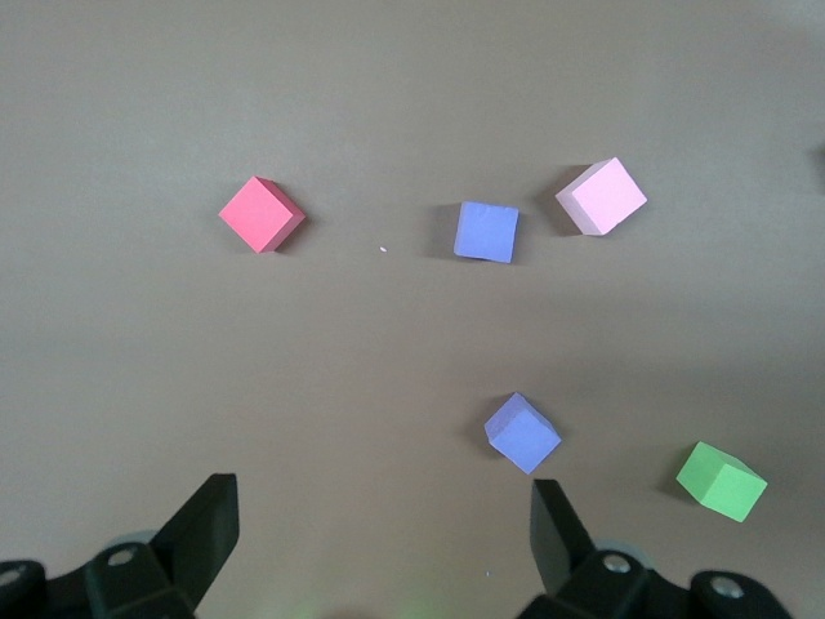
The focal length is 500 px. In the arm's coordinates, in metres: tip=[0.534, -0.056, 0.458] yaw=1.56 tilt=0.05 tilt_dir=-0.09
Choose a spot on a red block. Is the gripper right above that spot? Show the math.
Red block: pixel (262, 216)
Spot straight below the gripper: (410, 313)
Offset right in the picture ≈ -0.159 m
Offset up in the picture ≈ 0.119 m
Picture right, in the arm's axes = (cos(yaw), sin(yaw)) = (cos(1.56), sin(1.56)) = (0.011, 1.000)
Picture up, in the arm's axes = (-sin(yaw), cos(yaw)) = (-1.000, 0.011)
Move = offset right × picture right + offset up × picture up = -0.159 × (0.011, 1.000) + 0.119 × (-1.000, 0.011) = (-0.121, -0.158) m
New position = tip + move = (0.534, -0.056) + (-0.121, -0.158) = (0.413, -0.214) m
Distance to move = √((-0.121)² + (-0.158)²) = 0.199 m
Lined up (within 0.02 m)? 0.199 ≥ 0.02, so no
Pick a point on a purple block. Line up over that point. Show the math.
Purple block: pixel (522, 432)
Spot straight below the gripper: (410, 313)
Offset right in the picture ≈ 0.128 m
Offset up in the picture ≈ -0.131 m
Picture right, in the arm's axes = (cos(yaw), sin(yaw)) = (cos(1.56), sin(1.56)) = (0.011, 1.000)
Picture up, in the arm's axes = (-sin(yaw), cos(yaw)) = (-1.000, 0.011)
Move = offset right × picture right + offset up × picture up = 0.128 × (0.011, 1.000) + (-0.131) × (-1.000, 0.011) = (0.132, 0.127) m
New position = tip + move = (0.534, -0.056) + (0.132, 0.127) = (0.666, 0.071) m
Distance to move = √(0.132² + 0.127²) = 0.183 m
Lined up already (within 0.02 m)? 0.183 ≥ 0.02, so no
